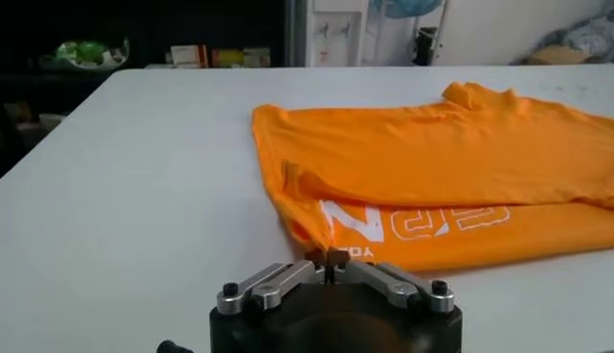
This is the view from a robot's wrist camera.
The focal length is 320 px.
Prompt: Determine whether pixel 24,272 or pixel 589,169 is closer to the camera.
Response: Pixel 24,272.

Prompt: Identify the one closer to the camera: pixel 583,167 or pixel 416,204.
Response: Pixel 416,204.

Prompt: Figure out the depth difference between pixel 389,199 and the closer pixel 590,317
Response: Approx. 91 millimeters.

